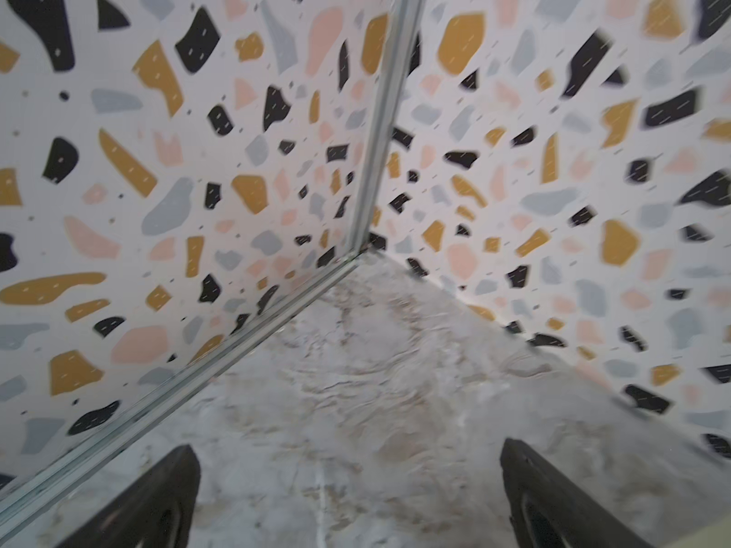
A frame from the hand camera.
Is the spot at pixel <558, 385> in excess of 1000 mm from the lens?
No.
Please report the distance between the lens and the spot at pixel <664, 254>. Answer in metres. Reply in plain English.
The spot at pixel <664, 254> appears at a camera distance of 0.404 m.
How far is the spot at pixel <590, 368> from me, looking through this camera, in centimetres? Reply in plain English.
The range from the camera to the spot at pixel <590, 368> is 50.7 cm.
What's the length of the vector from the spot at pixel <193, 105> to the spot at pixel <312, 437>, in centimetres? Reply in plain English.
The direct distance between the spot at pixel <193, 105> and the spot at pixel <312, 437> works out to 33.2 cm.
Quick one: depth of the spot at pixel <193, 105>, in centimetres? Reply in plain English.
From the lens, the spot at pixel <193, 105> is about 27.8 cm away.
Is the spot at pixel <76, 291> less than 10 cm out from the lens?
No.
